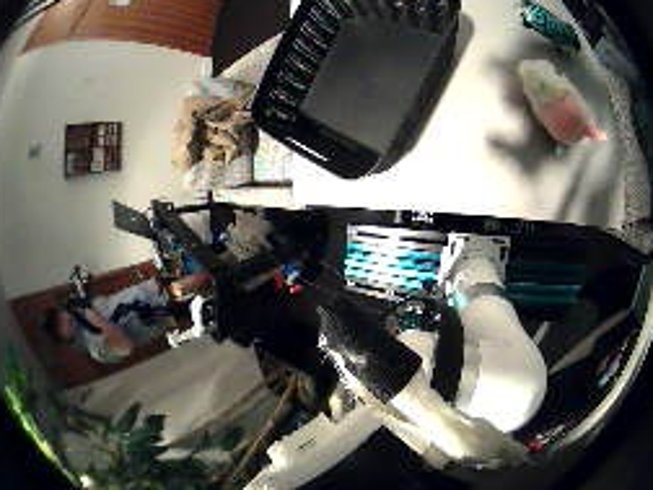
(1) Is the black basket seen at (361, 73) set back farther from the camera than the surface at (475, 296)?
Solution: yes
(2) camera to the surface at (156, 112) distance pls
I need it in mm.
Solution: 1327 millimeters
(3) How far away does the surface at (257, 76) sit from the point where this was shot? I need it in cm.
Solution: 77.8 centimeters
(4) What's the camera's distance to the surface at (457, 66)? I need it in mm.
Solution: 218 millimeters
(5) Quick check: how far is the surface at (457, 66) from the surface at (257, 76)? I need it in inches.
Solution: 40.5 inches
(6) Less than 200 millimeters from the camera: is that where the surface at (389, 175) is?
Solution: no
